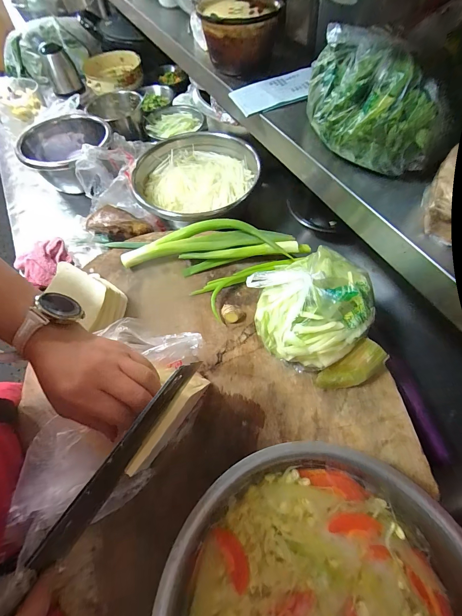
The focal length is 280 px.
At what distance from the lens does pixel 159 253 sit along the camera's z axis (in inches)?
17.01

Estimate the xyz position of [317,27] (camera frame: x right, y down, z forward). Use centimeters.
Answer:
(16.2, -52.5, 52.3)

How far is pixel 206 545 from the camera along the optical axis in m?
0.241

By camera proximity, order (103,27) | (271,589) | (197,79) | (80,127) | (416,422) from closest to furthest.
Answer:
1. (271,589)
2. (416,422)
3. (197,79)
4. (80,127)
5. (103,27)

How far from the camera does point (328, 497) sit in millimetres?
257

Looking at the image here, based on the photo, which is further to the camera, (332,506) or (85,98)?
(85,98)

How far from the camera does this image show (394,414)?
1.053ft

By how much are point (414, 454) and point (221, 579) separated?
0.228 metres

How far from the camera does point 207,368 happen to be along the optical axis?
14.37 inches

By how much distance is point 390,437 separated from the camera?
1.028 ft

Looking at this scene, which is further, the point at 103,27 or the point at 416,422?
the point at 103,27

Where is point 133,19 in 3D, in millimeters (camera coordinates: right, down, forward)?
(-265, -787, 760)

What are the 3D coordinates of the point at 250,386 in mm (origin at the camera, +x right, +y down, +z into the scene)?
(25, 99, 352)

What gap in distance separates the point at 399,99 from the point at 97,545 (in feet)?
1.892

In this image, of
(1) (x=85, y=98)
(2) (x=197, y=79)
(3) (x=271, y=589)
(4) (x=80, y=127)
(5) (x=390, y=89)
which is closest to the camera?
(3) (x=271, y=589)

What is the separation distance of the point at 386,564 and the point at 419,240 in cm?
32.3

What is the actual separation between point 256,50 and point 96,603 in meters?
0.803

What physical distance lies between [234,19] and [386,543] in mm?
714

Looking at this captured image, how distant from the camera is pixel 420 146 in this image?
329 mm

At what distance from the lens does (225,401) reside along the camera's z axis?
343 millimetres

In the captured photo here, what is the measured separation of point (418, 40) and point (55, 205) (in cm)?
91.8

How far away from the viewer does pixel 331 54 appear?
1.164ft
